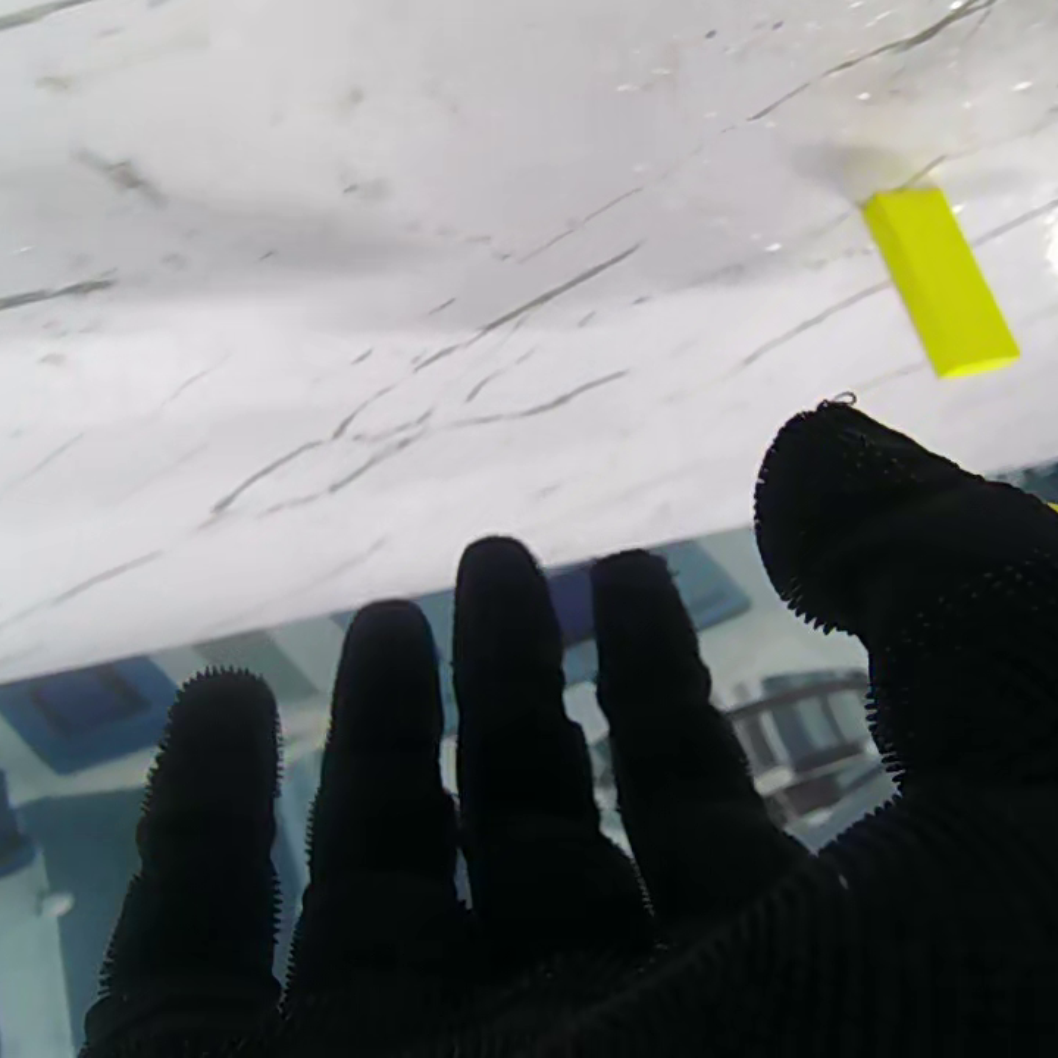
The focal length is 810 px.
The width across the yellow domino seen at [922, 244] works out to 1.8 centimeters.
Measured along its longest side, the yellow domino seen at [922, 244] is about 4.2 centimeters.
